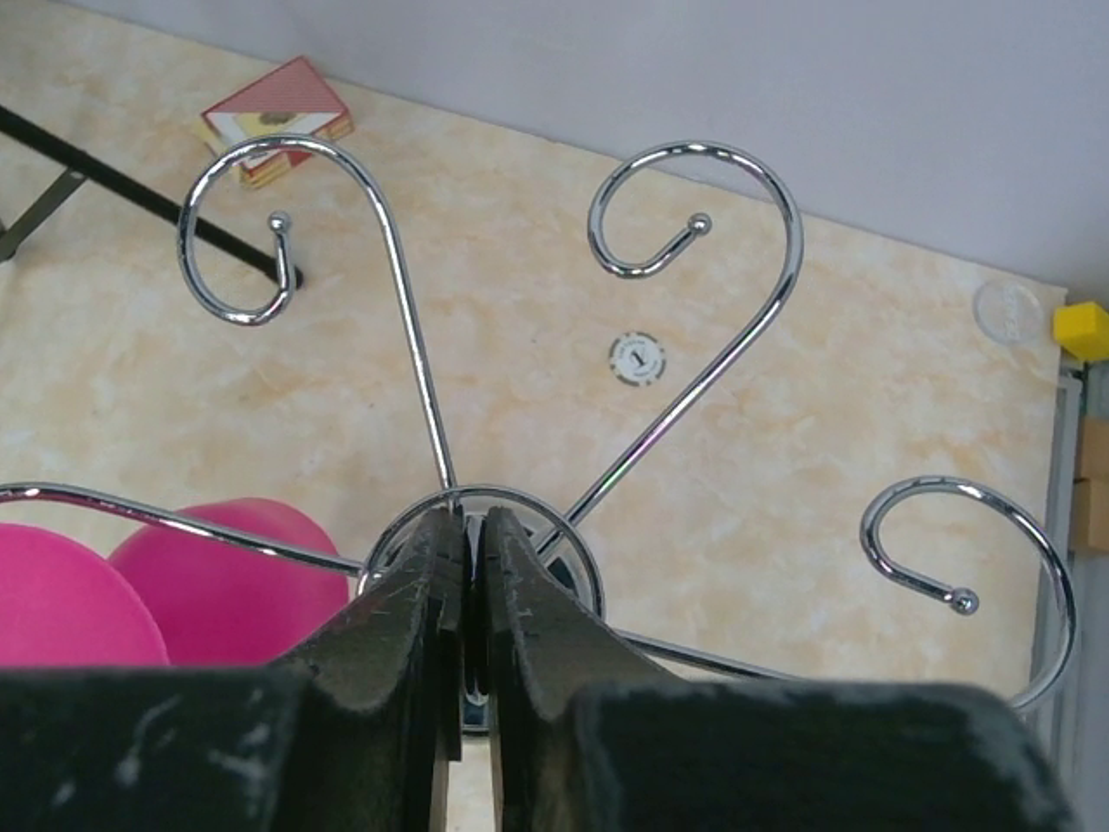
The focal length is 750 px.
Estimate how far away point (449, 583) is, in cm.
10.3
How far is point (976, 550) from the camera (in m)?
0.507
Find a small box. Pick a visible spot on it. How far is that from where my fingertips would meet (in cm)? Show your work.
Where the fingertips would meet: pixel (472, 525), depth ≈ 14.9 cm
Small box: pixel (1096, 520), depth ≈ 53.8 cm
Ahead = object depth − fingertip depth = 53.8 − 14.9 = 38.9 cm
Right of the fingertips ≈ 44.3 cm
Down from the fingertips ≈ 5.2 cm
Straight-line distance = √(ahead² + right² + down²) = √(38.9² + 44.3² + 5.2²) = 59.2 cm
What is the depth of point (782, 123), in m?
0.501
